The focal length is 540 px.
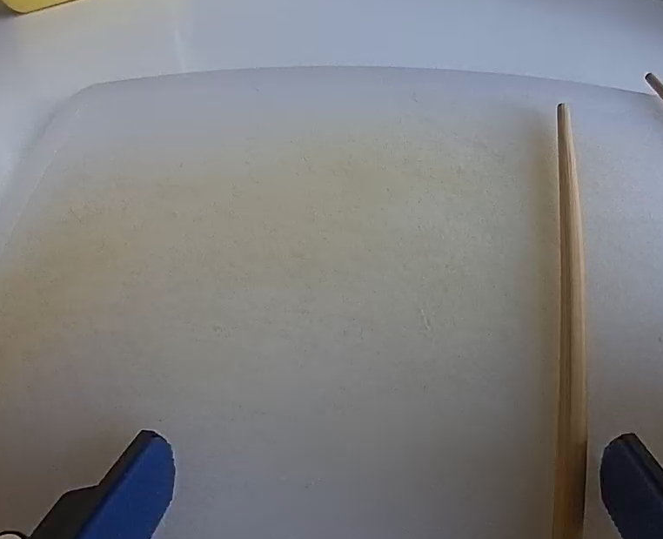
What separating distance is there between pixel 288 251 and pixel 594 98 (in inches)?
5.15

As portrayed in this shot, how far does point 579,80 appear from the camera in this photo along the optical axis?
0.202m

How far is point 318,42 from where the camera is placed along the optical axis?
0.227 metres

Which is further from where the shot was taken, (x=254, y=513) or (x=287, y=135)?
(x=287, y=135)

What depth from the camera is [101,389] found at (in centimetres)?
12.9

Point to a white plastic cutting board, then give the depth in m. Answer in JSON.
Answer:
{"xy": [302, 315], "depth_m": 0.137}

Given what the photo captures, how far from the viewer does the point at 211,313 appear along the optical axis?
139 millimetres

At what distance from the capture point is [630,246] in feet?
0.460

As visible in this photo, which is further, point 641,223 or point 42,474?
point 641,223

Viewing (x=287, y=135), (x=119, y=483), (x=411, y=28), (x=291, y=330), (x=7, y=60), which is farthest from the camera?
(x=7, y=60)

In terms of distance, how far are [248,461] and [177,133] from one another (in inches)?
4.70

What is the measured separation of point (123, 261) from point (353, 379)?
7.8 centimetres

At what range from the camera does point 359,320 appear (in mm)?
134

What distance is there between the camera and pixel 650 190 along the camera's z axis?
15.2 cm

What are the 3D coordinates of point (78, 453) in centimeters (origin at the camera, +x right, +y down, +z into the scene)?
(-6.5, 4.6, 12.0)

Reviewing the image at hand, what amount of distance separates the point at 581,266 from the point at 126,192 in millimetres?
144

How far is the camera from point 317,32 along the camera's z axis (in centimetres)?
23.2

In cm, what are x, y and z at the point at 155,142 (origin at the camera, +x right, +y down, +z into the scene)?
(-6.4, -4.6, 18.2)
